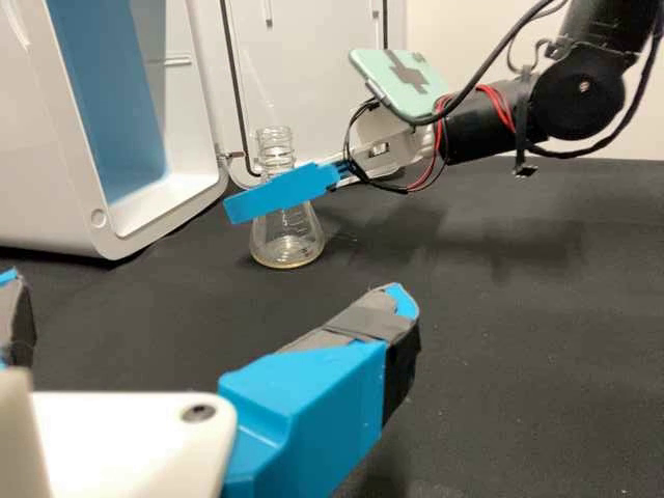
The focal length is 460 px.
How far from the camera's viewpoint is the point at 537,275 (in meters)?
0.425

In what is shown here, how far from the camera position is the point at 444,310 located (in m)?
0.385

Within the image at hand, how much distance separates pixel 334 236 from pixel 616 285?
10.97 inches

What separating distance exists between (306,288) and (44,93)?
0.925 feet

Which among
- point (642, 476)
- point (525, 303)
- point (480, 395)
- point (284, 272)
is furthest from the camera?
point (284, 272)

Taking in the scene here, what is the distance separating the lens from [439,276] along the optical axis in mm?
435

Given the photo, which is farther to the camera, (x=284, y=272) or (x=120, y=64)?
(x=120, y=64)

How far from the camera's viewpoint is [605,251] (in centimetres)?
45.8

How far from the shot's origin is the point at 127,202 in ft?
1.980

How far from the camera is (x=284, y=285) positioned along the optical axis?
1.443 ft

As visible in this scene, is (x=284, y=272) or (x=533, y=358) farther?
(x=284, y=272)

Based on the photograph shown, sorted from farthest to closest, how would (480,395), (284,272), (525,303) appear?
1. (284,272)
2. (525,303)
3. (480,395)

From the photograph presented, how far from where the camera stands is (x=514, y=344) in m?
0.341

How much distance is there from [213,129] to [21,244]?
0.904ft

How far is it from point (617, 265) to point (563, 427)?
22.5cm

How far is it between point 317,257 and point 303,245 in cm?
2.9

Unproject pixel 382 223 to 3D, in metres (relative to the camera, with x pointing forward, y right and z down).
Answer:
(0.560, 0.064, -0.033)

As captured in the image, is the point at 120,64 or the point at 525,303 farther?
the point at 120,64

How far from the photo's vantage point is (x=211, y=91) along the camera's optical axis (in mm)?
628

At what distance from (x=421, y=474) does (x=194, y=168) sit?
1.802 ft

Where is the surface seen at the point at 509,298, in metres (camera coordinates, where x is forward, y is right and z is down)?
(0.395, 0.153, 0.040)

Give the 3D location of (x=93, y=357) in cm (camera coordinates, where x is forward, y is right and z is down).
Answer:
(36.2, -18.1, 8.2)

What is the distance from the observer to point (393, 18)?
61.7 centimetres
